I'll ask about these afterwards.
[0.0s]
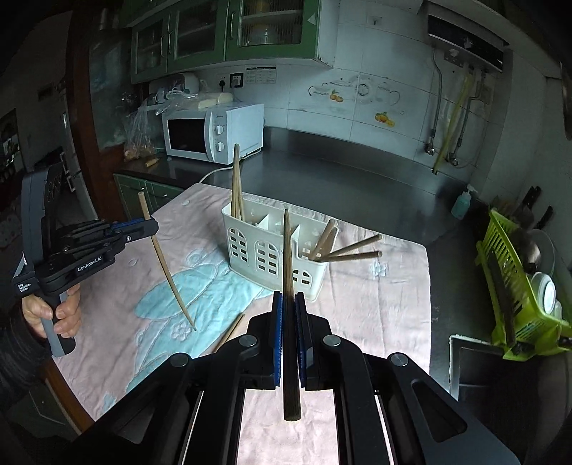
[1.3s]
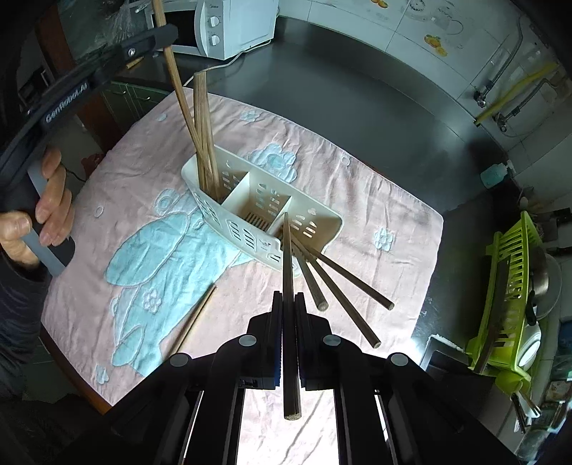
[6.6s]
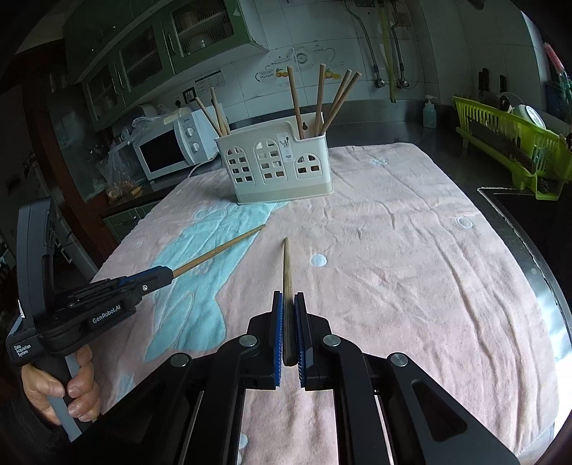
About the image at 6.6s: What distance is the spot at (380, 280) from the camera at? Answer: 22.2 centimetres
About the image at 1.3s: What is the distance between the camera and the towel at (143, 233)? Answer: 34.4 centimetres
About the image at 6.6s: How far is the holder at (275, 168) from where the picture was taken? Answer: 36.9 centimetres
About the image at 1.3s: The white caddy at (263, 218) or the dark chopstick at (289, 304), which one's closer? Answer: the dark chopstick
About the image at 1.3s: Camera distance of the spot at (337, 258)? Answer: 37.9 centimetres
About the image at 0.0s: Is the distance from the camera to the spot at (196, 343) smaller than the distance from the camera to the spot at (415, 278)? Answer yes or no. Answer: yes
